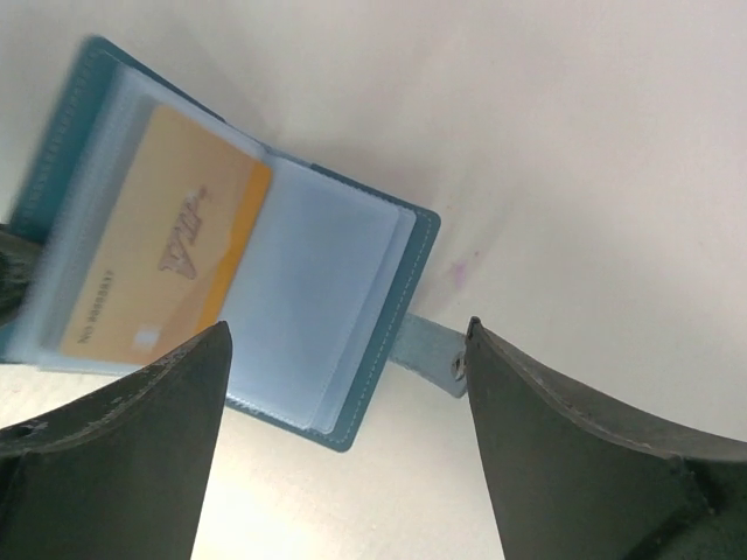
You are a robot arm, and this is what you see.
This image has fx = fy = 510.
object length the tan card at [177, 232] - 8.2 cm
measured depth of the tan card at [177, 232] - 16.9 cm
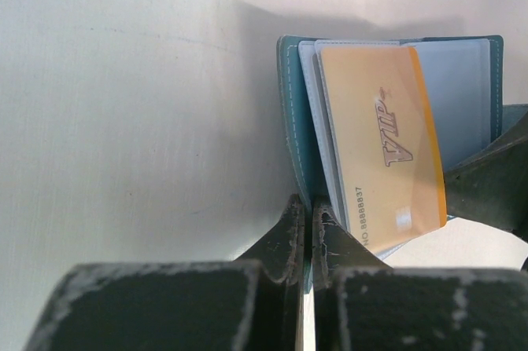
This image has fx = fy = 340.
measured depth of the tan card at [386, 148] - 14.0 cm
